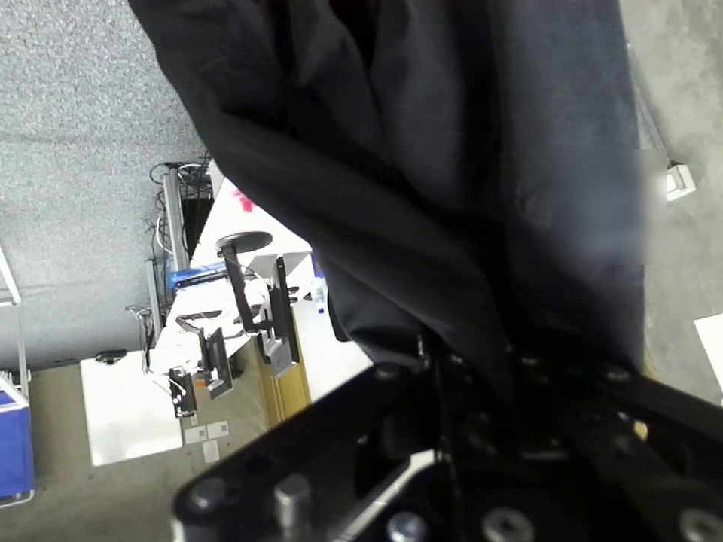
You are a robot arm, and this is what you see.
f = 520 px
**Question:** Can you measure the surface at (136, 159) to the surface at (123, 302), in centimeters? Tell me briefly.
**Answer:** The straight-line distance between the surface at (136, 159) and the surface at (123, 302) is 285.7 cm.

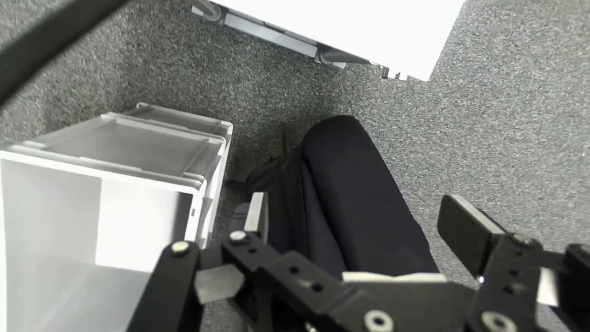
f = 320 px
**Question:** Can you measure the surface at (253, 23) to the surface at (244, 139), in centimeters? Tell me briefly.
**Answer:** The straight-line distance between the surface at (253, 23) and the surface at (244, 139) is 46.6 cm.

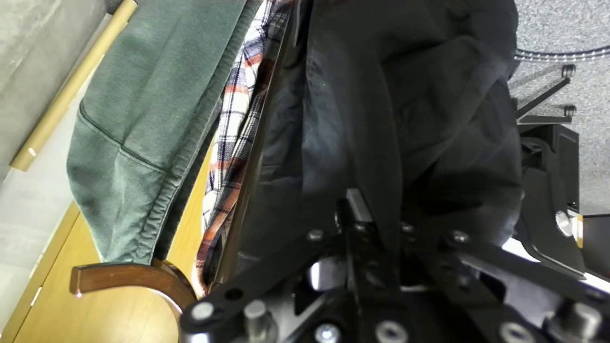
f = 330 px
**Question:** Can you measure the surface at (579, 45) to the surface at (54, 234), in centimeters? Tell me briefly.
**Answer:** The straight-line distance between the surface at (579, 45) and the surface at (54, 234) is 298.4 cm.

